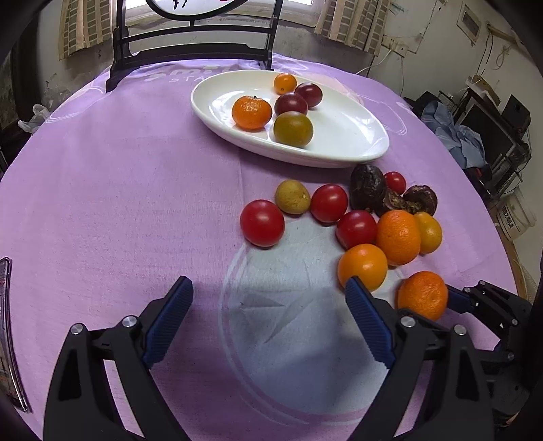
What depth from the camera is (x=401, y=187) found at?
0.637 ft

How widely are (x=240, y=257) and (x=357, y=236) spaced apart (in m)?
0.085

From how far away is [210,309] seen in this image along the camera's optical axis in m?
0.118

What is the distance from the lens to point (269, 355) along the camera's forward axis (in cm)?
10.7

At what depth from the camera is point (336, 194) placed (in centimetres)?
15.1

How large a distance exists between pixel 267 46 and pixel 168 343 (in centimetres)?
49.0

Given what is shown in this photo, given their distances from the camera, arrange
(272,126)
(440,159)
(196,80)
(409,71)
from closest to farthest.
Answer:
1. (272,126)
2. (196,80)
3. (440,159)
4. (409,71)

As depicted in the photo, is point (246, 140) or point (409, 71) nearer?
point (246, 140)

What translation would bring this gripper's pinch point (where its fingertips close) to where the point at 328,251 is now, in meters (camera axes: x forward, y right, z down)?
(0.024, 0.046, -0.013)

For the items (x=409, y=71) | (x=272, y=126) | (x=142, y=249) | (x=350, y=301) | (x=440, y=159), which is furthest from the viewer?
(x=409, y=71)

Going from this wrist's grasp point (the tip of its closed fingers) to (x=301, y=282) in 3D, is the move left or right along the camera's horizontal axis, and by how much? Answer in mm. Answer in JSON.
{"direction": "right", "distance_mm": 23}

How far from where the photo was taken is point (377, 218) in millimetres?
184

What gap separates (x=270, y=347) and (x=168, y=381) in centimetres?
6.7

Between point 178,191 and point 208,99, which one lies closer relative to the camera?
point 178,191

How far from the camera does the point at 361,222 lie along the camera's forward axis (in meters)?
0.143

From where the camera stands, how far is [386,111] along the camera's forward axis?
355mm

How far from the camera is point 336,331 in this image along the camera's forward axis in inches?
4.74

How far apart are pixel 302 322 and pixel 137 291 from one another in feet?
0.358

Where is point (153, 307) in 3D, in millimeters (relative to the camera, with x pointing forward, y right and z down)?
(79, -52, 39)

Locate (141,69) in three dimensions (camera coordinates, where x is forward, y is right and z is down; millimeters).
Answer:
(336, -314, -380)

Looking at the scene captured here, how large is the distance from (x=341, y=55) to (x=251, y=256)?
47.07 inches

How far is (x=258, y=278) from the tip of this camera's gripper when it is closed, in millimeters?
8

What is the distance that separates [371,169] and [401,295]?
10.9 cm

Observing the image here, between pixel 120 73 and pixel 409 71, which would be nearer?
pixel 120 73

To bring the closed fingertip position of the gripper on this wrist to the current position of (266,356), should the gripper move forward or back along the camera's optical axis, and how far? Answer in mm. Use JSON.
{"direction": "back", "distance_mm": 24}

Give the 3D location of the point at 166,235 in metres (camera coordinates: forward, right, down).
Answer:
(0.138, -0.074, 0.009)

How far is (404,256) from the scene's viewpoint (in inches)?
5.21
